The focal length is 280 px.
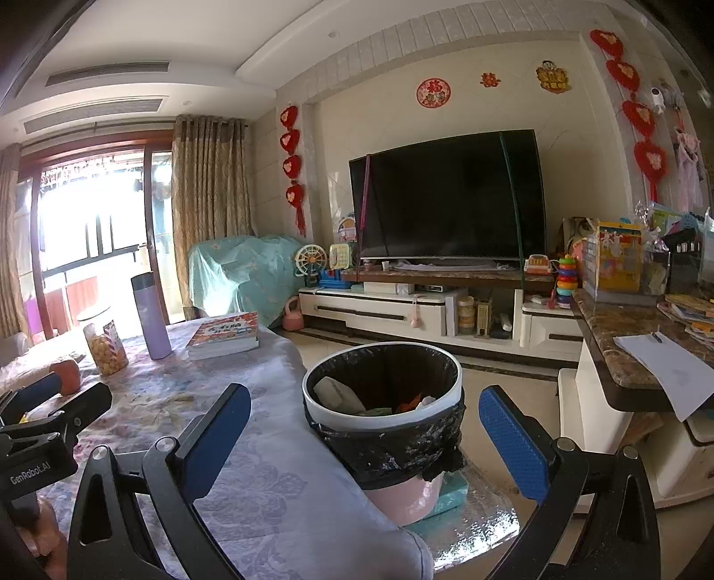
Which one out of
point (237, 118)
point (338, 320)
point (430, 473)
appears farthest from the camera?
point (237, 118)

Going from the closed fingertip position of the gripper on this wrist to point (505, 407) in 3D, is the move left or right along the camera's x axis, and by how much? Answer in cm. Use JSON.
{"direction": "right", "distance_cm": 5.1}

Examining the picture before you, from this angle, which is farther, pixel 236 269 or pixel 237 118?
pixel 237 118

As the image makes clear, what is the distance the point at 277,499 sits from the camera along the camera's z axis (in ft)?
0.59

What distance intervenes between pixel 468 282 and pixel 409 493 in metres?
1.16

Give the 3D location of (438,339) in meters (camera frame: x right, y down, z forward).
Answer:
(0.411, 0.181, 1.445)

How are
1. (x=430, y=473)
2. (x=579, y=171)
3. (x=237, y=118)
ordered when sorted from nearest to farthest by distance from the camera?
(x=430, y=473) → (x=579, y=171) → (x=237, y=118)

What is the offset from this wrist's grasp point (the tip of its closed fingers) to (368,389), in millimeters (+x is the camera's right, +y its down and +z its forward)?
(8, 94, 285)

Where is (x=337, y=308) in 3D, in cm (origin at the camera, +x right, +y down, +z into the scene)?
(-16.9, 1.4, 185.0)

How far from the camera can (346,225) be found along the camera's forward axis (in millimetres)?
2052

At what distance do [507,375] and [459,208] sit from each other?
0.90 metres

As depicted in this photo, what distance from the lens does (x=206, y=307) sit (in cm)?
207.0

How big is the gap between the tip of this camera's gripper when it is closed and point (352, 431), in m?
0.15

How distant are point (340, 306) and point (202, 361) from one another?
4.529ft

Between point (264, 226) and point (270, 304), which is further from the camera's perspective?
point (264, 226)

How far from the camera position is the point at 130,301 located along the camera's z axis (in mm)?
2729

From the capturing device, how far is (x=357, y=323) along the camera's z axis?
1.77m

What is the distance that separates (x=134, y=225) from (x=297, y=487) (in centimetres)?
405.5

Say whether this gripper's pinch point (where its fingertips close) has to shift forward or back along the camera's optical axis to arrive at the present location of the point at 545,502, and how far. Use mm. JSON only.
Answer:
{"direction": "back", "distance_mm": 88}

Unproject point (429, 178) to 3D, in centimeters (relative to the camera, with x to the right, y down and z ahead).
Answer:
(38.4, -72.8, 141.3)

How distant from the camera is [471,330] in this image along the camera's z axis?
1.39m

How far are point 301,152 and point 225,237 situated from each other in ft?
3.64

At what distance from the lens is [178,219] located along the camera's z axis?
6.731 ft

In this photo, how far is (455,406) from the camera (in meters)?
0.26

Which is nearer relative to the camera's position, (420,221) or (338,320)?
(420,221)

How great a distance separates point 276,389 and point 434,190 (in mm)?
1419

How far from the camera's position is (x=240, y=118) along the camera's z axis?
2.31 meters
